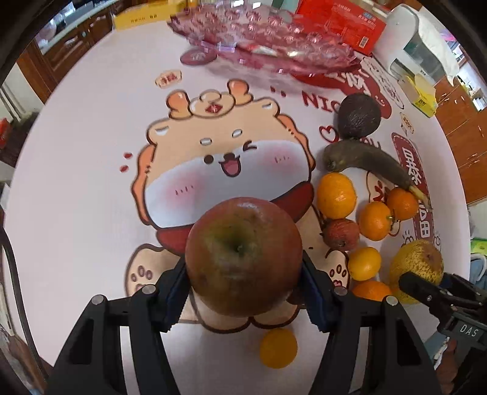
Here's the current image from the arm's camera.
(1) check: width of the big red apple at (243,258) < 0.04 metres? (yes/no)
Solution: no
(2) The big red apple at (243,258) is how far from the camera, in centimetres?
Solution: about 7.6 centimetres
